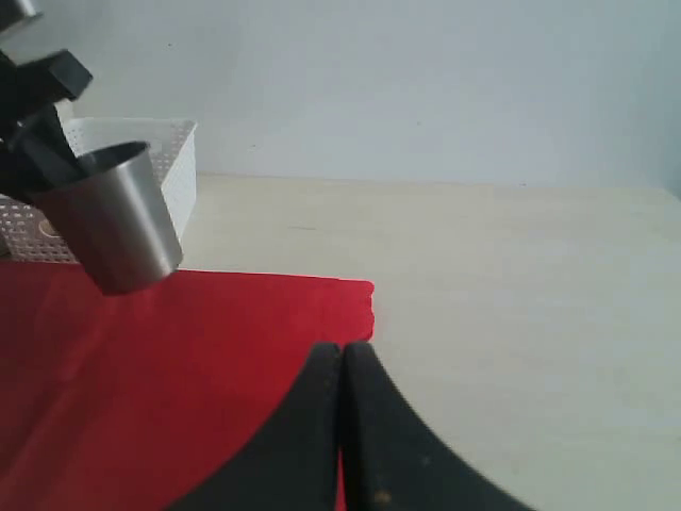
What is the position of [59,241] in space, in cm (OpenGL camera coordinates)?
(-24.1, -0.6, -45.5)

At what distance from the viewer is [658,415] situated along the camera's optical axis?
0.366 m

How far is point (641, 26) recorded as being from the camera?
57.6cm

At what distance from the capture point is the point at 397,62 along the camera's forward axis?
612 mm

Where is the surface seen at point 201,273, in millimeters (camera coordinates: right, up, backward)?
(-122, -34, -465)

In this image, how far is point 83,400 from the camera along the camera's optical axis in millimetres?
349

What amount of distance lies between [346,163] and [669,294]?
0.385 m

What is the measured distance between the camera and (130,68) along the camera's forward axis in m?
0.635

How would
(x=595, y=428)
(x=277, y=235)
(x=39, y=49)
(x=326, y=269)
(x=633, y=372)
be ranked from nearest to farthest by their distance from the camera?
(x=595, y=428)
(x=633, y=372)
(x=326, y=269)
(x=277, y=235)
(x=39, y=49)

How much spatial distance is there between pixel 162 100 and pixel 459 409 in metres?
0.507

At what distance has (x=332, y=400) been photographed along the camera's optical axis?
9.0cm

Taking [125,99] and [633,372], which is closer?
[633,372]

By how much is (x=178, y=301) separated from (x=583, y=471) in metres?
0.317

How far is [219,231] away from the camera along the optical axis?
56.9cm

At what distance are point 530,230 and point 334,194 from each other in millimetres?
235

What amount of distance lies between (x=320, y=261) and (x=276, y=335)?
130 millimetres

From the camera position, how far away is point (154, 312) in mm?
424

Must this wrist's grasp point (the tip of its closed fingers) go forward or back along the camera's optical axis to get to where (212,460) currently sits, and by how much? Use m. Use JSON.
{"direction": "forward", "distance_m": 0.193}

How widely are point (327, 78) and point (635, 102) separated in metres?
0.364

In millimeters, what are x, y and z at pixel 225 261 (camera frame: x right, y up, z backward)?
(-113, -27, -518)

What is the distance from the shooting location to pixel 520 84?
61.8cm

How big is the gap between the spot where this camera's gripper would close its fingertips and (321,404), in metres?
0.033

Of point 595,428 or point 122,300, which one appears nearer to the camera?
point 595,428

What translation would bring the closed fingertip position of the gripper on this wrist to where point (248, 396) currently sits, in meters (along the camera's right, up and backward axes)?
(-0.063, -0.076, -0.236)

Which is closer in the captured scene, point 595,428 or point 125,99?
point 595,428

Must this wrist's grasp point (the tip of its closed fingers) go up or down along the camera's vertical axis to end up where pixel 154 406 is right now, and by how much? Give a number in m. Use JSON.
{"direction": "down", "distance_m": 0.079}

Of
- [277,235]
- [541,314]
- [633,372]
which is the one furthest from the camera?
[277,235]
